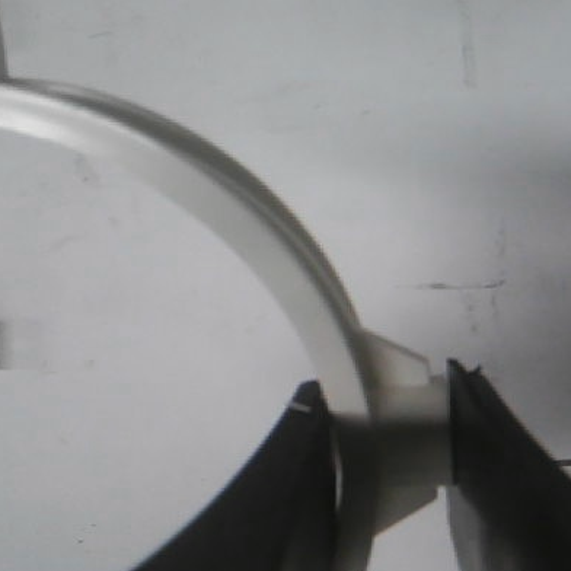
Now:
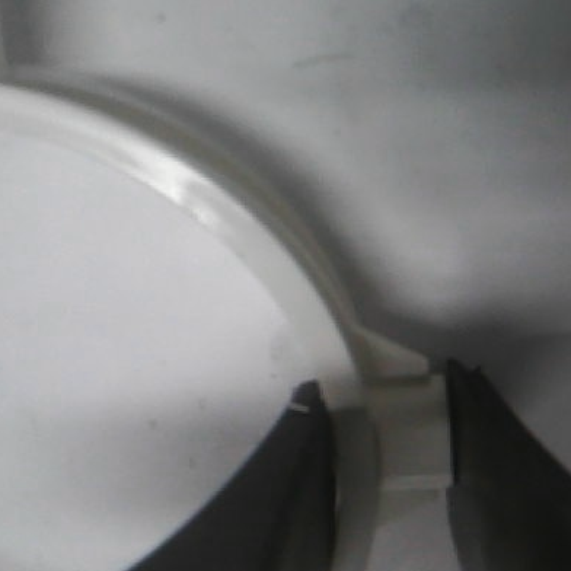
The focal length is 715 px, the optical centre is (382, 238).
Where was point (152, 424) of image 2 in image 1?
[24, 202]
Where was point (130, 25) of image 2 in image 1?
[28, 23]
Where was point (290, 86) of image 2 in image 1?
[92, 50]
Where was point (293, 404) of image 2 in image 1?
on the gripper
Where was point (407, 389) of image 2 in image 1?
moved
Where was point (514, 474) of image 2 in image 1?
on the gripper
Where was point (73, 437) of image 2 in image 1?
out of view
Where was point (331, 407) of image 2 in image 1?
on the gripper
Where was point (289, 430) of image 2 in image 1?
on the gripper
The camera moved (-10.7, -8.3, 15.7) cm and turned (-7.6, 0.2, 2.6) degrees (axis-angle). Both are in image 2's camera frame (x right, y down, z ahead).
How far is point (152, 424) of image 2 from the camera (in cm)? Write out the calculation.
Same point in image 1: (24, 202)
Lens distortion: small
Without the rotation = (24, 202) rotated by (7.6, -0.2, -2.6) degrees = (12, 122)
Disparity in y = 122 − 424 = -302 px
Pixels from centre = 122 − 238 = -116 px
Depth = (focal length × move down − pixels from centre × move ahead) / disparity = (715 × (-8.3) − (-116) × 15.7) / (-302) = (-5934.5 − (-1821.2)) / (-302) = -4113.3 / (-302) = 13.6 cm
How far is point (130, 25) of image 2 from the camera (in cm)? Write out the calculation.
Same point in image 1: (28, 23)
Lens distortion: small
Without the rotation = (28, 23) rotated by (7.6, -0.2, -2.6) degrees = (-5, -68)
Disparity in x = -5 − 130 = -135 px
Pixels from centre = -5 − 382 = -387 px
Depth = (focal length × move right − pixels from centre × move ahead) / disparity = (715 × (-10.7) − (-387) × 15.7) / (-135) = (-7650.5 − (-6075.9)) / (-135) = -1574.6 / (-135) = 11.7 cm
